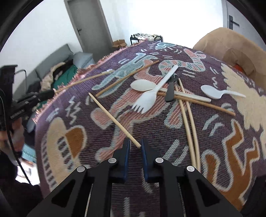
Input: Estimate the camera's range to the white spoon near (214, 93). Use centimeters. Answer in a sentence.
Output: From where the picture was taken, the white spoon near (214, 93) is about 14.6 cm away.
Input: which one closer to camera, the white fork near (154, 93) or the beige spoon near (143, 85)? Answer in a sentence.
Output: Comparing the white fork near (154, 93) with the beige spoon near (143, 85), the nearer to the camera is the white fork.
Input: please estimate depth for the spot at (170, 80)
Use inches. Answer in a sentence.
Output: The distance between the lens and the spot at (170, 80) is 7.7 in.
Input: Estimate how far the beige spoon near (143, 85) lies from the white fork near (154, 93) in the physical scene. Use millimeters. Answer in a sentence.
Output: A straight line from the white fork near (154, 93) to the beige spoon near (143, 85) would be 37 mm long.
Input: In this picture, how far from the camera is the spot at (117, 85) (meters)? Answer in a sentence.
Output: The z-distance from the camera to the spot at (117, 85) is 0.224 m.
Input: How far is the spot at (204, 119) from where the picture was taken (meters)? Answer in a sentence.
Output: From where the picture was taken, the spot at (204, 119) is about 0.135 m away.
